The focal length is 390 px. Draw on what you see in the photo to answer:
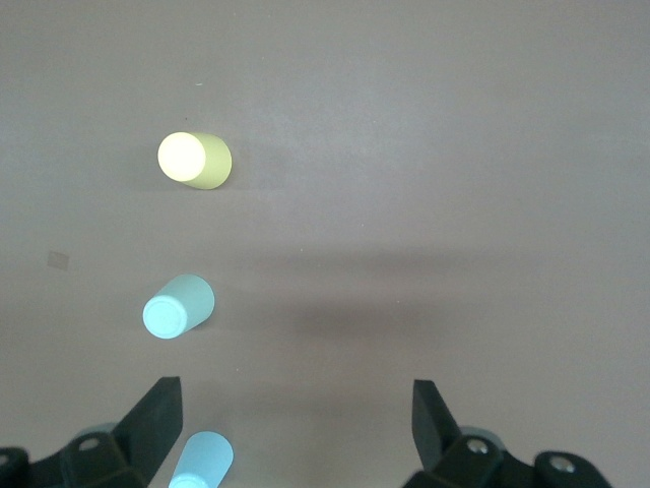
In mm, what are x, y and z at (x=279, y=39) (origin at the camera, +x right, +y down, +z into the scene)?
(-63, -271, 513)

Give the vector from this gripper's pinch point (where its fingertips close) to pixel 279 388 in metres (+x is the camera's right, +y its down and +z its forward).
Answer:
(-0.060, 0.152, 0.417)

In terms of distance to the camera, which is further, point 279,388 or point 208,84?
point 279,388

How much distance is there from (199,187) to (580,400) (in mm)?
619

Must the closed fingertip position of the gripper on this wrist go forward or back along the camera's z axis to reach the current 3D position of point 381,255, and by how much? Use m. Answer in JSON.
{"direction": "forward", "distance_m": 0.385}

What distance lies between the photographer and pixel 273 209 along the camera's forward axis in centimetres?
54.4

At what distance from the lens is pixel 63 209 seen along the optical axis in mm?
553

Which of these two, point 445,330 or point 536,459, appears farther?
point 445,330

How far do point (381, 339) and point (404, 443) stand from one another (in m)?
0.169

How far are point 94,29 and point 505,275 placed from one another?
2.125 ft

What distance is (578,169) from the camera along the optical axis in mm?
525

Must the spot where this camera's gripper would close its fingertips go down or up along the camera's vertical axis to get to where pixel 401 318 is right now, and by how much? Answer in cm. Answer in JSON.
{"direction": "down", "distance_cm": 4.4}

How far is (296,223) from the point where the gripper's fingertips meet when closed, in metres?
0.394

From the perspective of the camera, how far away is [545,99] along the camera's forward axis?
513 mm

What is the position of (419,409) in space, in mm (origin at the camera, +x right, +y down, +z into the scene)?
(32, 57, 138)

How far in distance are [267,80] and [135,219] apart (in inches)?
10.45

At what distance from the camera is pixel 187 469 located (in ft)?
1.726

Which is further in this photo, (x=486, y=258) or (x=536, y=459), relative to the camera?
(x=486, y=258)

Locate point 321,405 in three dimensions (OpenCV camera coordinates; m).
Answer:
(-0.009, 0.237, 0.582)

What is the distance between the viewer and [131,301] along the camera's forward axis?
56.9 cm

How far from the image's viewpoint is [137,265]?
1.842 feet

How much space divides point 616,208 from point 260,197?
0.487 meters

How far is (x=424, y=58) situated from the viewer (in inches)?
20.12

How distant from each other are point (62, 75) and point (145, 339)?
38.2 centimetres

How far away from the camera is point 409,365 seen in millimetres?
570
